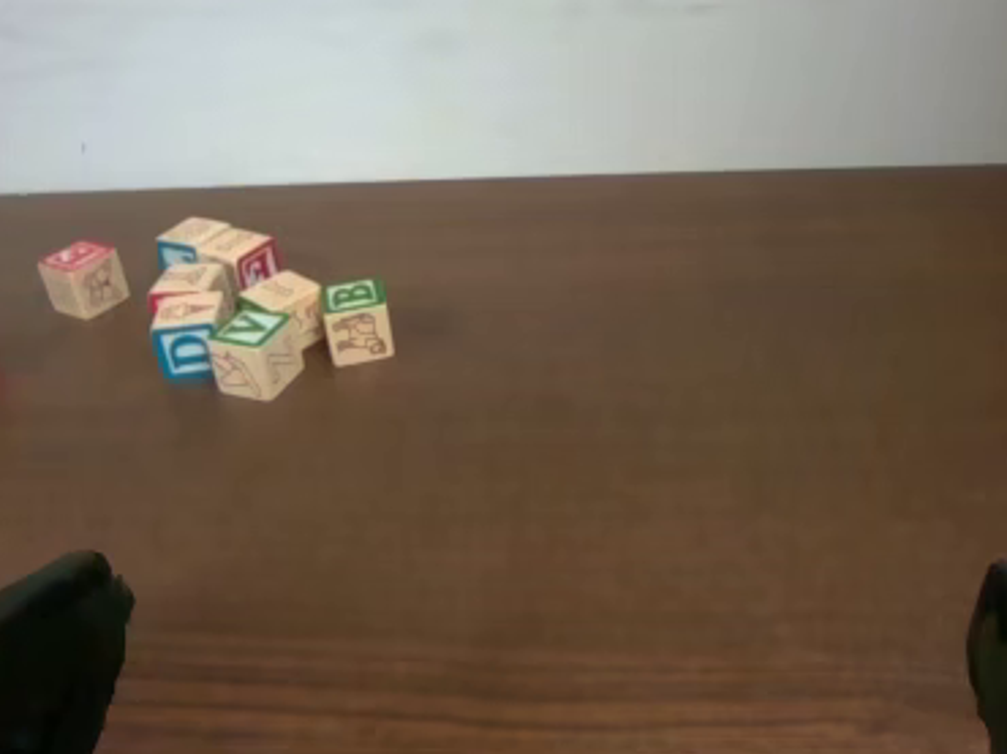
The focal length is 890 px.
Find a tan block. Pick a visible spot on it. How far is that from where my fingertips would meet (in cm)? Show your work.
Where the fingertips would meet: pixel (540, 601), depth ≈ 9.5 cm
Tan block: pixel (287, 295), depth ≈ 43.9 cm
Ahead = object depth − fingertip depth = 43.9 − 9.5 = 34.4 cm
Right of the fingertips ≈ -12.6 cm
Down from the fingertips ≈ -2.6 cm
Straight-line distance = √(ahead² + right² + down²) = √(34.4² + (-12.6)² + (-2.6)²) = 36.7 cm
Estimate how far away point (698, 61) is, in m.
0.592
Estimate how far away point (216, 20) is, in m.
0.585
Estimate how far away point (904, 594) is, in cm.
30.4
